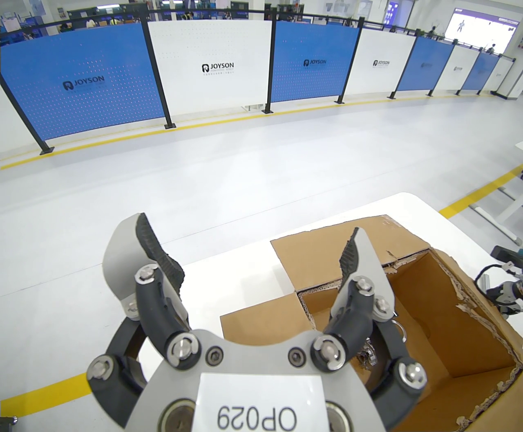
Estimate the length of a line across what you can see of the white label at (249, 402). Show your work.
Physical size: about 4.2 cm
Edges: (195, 402), (325, 402)
Apparent size = 325 - 195 = 130 px
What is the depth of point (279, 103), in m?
3.091
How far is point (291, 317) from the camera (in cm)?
27.6
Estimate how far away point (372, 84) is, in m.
3.254
